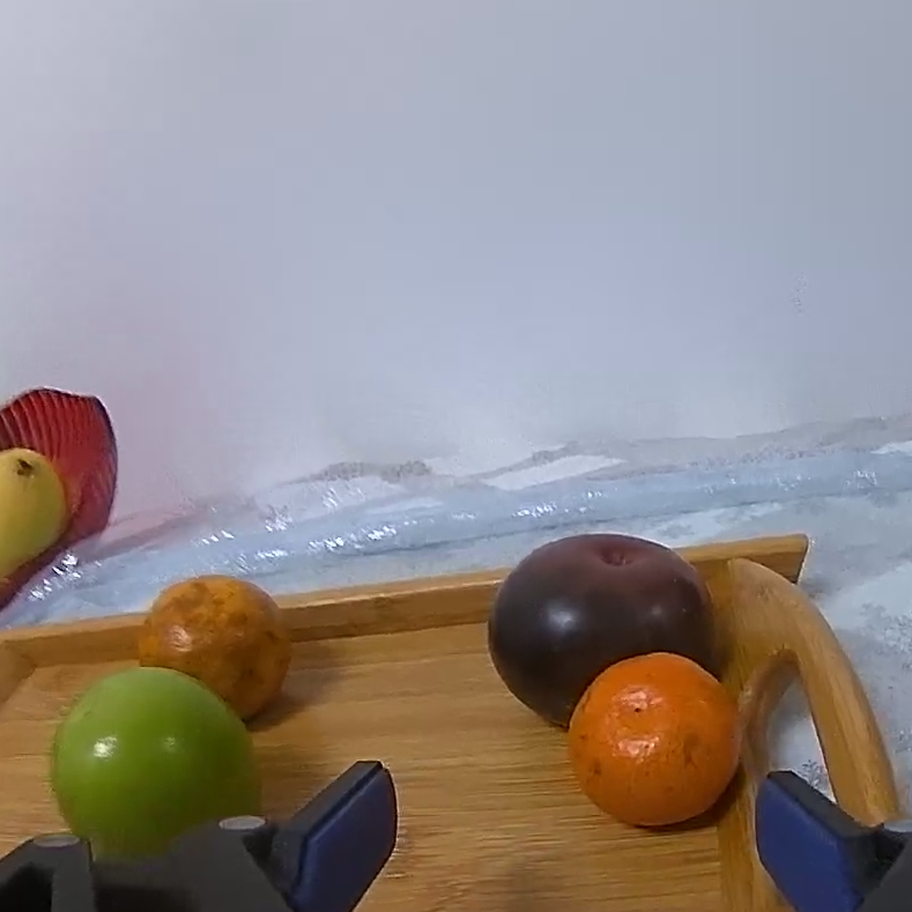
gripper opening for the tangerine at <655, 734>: 40 mm.
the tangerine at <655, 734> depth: 193 mm.
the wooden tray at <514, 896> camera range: 194 mm.
